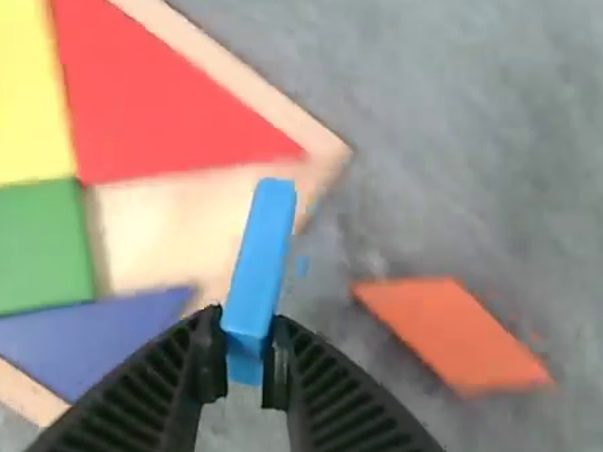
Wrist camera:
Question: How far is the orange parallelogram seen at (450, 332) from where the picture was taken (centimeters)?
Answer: 19.4 centimeters

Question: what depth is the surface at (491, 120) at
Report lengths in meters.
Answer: 0.211 meters

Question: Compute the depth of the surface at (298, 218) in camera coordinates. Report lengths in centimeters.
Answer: 18.8 centimeters

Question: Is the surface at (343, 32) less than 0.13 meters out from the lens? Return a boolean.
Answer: False

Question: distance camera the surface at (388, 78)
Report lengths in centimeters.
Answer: 20.5 centimeters

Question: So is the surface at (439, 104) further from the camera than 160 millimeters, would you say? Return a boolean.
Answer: True

